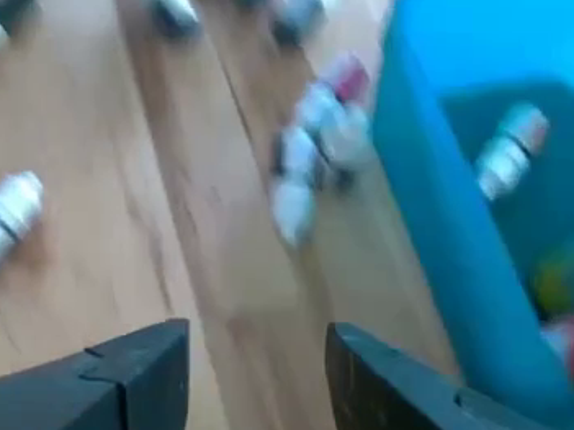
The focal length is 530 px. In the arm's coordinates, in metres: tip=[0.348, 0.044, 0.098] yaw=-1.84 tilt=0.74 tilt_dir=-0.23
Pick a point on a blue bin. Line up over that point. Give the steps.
Blue bin: at (450, 201)
Where the gripper would land: (253, 396)
Offset right in the picture ~ 0.071 m
Offset up in the picture ~ 0.062 m
Picture right, in the arm's axes = (cos(yaw), sin(yaw)) = (cos(-1.84), sin(-1.84)) = (-0.266, -0.964)
Picture up, in the arm's axes = (-sin(yaw), cos(yaw)) = (0.964, -0.266)
Move = offset right * picture right + offset up * picture up = 0.071 * (-0.266, -0.964) + 0.062 * (0.964, -0.266) = (0.041, -0.085) m
Target = tip + move = (0.348, 0.044) + (0.041, -0.085) = (0.389, -0.041) m
Length of the move = sqrt(0.041**2 + (-0.085)**2) = 0.094 m
Lined up already (within 0.02 m)? 0.094 >= 0.02, so no
